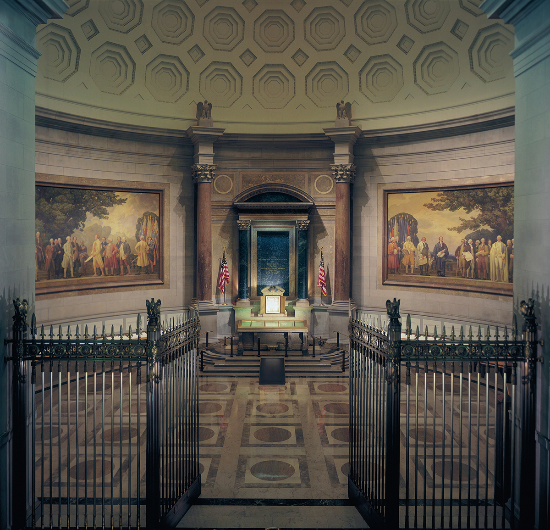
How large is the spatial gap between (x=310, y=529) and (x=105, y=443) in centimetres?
439

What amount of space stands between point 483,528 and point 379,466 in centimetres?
140

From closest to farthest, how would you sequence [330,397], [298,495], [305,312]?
[298,495]
[330,397]
[305,312]

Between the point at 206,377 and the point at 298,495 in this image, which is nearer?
the point at 298,495

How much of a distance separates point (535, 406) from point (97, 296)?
13210mm

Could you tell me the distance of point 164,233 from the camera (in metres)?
16.0

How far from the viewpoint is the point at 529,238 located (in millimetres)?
5227

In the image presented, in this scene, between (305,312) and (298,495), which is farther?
(305,312)

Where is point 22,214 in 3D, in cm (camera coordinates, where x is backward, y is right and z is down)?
(-543, -314, -63)

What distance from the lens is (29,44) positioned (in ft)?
17.8

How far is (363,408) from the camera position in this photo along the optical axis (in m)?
6.01

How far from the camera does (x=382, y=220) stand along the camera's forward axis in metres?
16.0

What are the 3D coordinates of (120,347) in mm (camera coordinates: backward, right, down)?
(-5289, -1871, 1001)

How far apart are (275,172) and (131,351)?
12205 millimetres

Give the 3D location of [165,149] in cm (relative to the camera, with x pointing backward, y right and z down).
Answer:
(-1587, -400, -419)

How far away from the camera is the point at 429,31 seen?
14.7 metres

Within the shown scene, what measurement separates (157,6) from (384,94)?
8547 mm

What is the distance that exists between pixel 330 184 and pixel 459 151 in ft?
14.9

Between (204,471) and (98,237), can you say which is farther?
(98,237)

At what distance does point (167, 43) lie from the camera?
15.6 m

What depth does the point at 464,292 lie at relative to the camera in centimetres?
1423

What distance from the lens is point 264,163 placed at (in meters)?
16.5

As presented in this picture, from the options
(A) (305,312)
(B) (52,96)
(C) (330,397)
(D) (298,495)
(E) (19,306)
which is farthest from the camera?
(A) (305,312)
